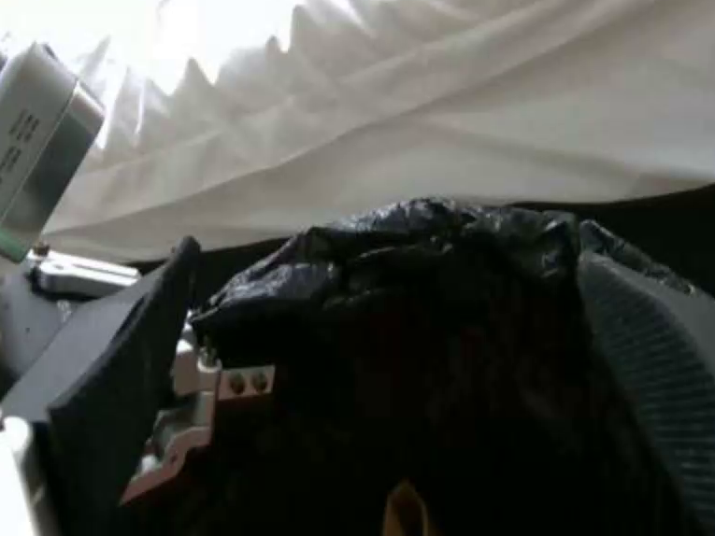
Operator: What is the distance between the camera and the point at (384, 70)? Answer in cm.
Robot: about 35.9 cm
Operator: Is the point at (685, 120) located more distant from the camera compared to the point at (124, 192)?
Robot: no
Operator: In this picture, how far from the camera is the point at (621, 184)? Answer in cm.
Robot: about 36.3 cm
Operator: I'd like the distance from the camera to the point at (568, 262). Answer in cm.
Robot: about 15.8 cm
Operator: Estimate, in the real 3D scene, the distance from the point at (373, 128) to the point at (621, 184). Answer in cm.
Robot: about 20.3 cm
Operator: Would the point at (240, 145) be more than 15 cm from the camera in this shot?
Robot: yes
Operator: Give me the depth of the point at (373, 128). Answer in cm.
Robot: about 38.0 cm
Operator: What distance is there between the point at (384, 70) and the point at (685, 120)? Answer in cm.
Robot: about 23.0 cm
